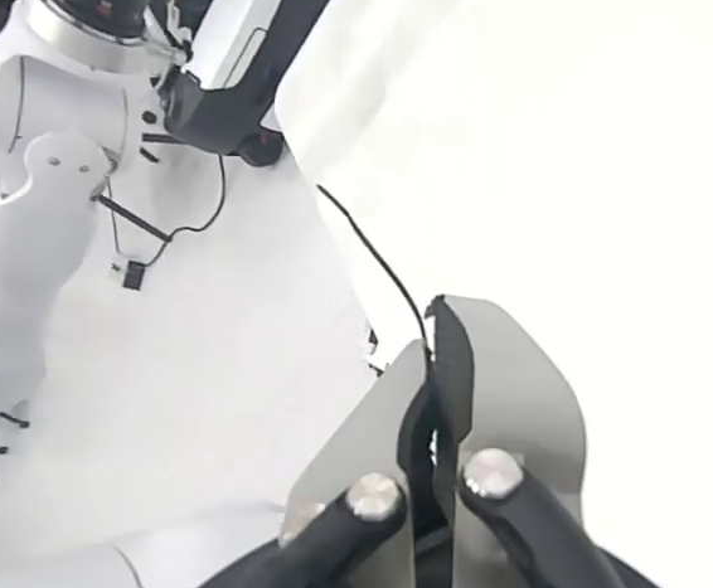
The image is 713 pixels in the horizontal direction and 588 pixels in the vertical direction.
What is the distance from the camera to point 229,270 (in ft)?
7.054

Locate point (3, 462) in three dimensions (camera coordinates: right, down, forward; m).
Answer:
(-2.452, 1.234, 4.350)

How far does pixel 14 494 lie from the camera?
3.970 metres

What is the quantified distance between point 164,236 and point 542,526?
2663 mm

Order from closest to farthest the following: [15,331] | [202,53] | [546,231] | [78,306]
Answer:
1. [546,231]
2. [15,331]
3. [202,53]
4. [78,306]

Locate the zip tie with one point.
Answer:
(373, 256)

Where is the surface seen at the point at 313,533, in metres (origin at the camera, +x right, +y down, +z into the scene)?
(-0.005, 0.035, 0.080)

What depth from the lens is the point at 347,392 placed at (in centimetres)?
154.0

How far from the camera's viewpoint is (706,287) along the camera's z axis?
0.262 meters

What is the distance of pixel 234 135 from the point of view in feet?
6.090

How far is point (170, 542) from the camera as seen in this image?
482mm

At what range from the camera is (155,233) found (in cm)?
264.0

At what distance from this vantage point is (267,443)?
5.909 ft

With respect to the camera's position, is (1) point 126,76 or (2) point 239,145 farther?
(2) point 239,145

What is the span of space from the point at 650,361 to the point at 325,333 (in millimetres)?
1397

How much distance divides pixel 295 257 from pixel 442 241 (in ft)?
4.739

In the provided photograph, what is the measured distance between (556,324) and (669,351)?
0.228ft

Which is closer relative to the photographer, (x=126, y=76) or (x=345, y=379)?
(x=126, y=76)
